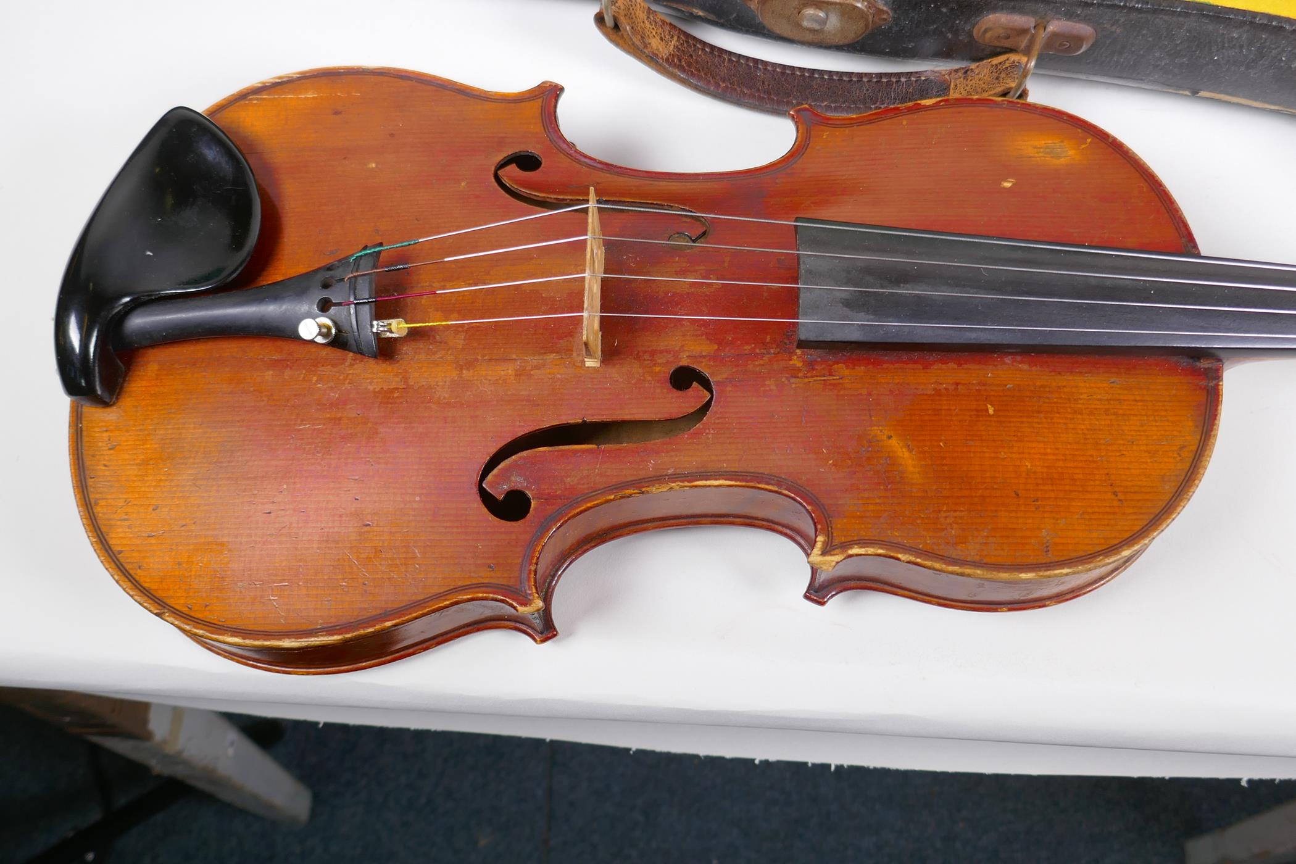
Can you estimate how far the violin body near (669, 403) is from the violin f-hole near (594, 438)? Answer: About 2.7 cm.
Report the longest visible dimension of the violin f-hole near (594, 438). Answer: About 7.6 cm.
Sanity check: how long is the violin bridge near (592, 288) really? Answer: About 5.1 cm.
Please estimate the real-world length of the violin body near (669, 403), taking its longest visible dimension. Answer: About 33.0 cm.
